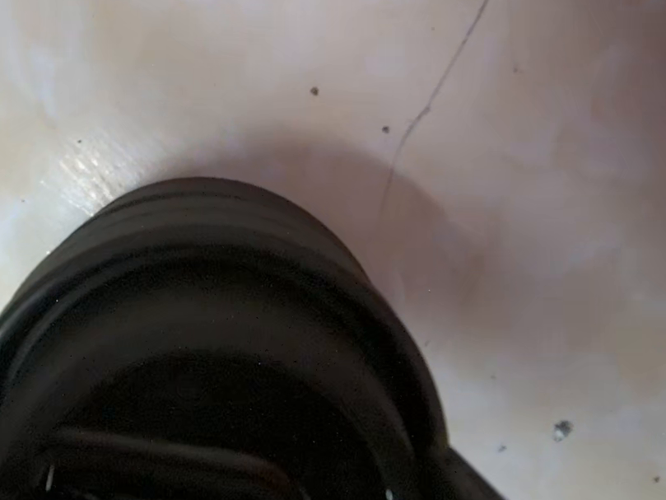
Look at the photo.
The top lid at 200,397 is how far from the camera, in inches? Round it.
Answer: Approximately 3 in
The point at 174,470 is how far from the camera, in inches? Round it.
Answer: Approximately 3 in
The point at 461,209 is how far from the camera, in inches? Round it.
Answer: Approximately 5 in
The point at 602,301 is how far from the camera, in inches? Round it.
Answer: Approximately 6 in
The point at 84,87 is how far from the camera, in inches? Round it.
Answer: Approximately 5 in
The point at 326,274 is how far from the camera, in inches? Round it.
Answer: Approximately 4 in
